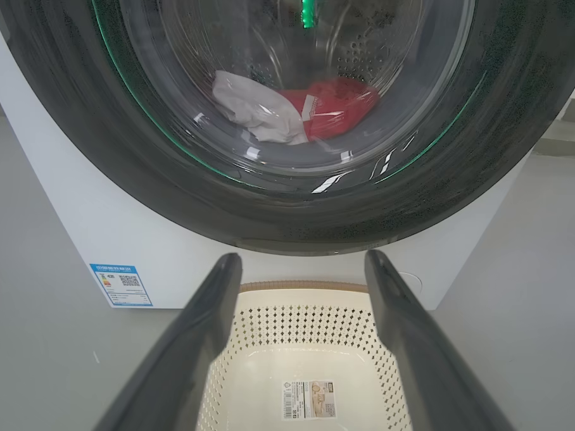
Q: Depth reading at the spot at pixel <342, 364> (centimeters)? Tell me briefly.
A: Approximately 48.1 centimeters.
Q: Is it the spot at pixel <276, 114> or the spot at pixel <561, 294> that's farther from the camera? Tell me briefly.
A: The spot at pixel <561, 294> is further away.
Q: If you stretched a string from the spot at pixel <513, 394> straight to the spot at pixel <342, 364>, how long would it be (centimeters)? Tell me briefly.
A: The distance is about 30.5 centimeters.
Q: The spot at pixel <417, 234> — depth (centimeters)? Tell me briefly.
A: About 41.1 centimeters.
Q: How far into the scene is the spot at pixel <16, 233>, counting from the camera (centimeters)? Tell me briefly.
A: The depth is 61.0 centimeters.
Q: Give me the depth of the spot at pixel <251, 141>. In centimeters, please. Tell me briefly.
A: Its depth is about 38.6 centimeters.
